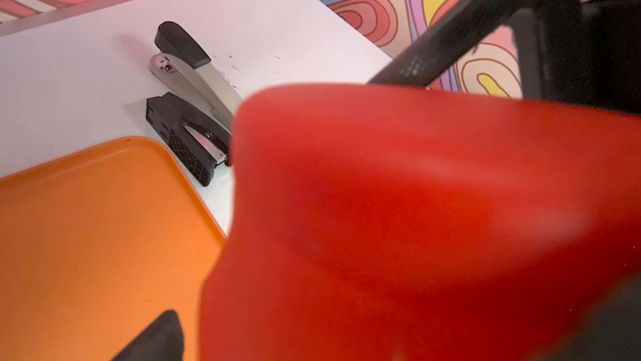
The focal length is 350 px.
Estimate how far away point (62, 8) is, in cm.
45.0
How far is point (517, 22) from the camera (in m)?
0.094
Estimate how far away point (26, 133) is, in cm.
32.7
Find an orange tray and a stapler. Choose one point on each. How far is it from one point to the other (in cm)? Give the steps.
Orange tray: pixel (1, 285), depth ≈ 25.4 cm
Stapler: pixel (192, 114), depth ≈ 38.0 cm
Offset across the image ≈ 14.9 cm
Depth offset = 38.0 - 25.4 = 12.6 cm
Total distance = √(offset across the image² + depth offset²) = √(14.9² + 12.6²) = 19.5 cm
